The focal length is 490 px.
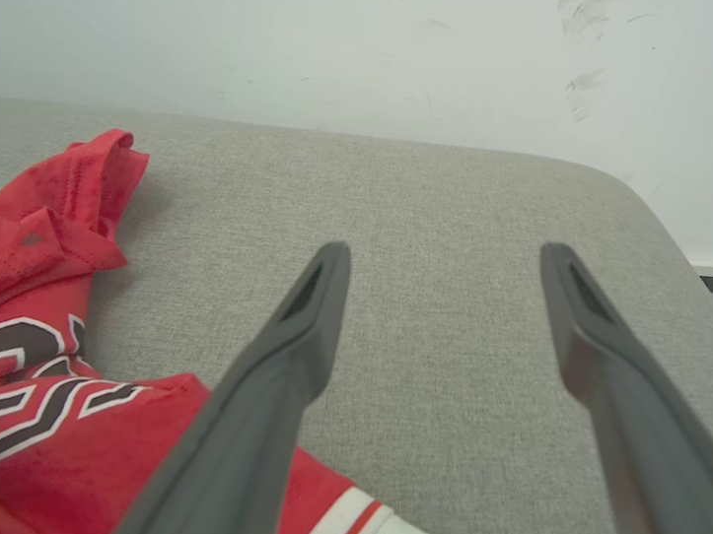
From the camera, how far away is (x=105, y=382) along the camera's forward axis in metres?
0.194

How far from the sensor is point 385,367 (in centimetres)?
26.5

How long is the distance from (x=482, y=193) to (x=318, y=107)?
0.339 meters

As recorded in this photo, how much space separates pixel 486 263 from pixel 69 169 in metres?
0.256

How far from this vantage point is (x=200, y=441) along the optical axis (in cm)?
7.2

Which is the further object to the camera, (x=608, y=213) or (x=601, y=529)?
(x=608, y=213)

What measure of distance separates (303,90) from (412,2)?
182 mm

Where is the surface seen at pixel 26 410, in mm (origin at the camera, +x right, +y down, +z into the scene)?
(-114, 50, 190)

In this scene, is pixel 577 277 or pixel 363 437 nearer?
pixel 577 277

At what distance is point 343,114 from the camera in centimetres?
65.7

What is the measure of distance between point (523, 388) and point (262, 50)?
20.99 inches

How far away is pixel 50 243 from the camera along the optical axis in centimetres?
25.0

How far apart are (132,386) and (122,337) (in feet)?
0.287

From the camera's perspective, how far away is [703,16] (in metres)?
0.513

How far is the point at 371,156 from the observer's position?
0.439 meters

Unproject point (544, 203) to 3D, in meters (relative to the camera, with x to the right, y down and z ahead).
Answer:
(0.162, -0.055, 0.394)

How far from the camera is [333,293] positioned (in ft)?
0.328

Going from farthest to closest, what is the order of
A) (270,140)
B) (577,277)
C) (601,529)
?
(270,140) → (601,529) → (577,277)

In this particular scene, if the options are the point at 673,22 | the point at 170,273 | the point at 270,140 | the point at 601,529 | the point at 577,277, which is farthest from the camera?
the point at 673,22

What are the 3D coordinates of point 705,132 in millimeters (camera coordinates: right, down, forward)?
(506, -195, 610)

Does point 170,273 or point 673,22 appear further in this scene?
point 673,22

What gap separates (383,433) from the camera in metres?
0.239
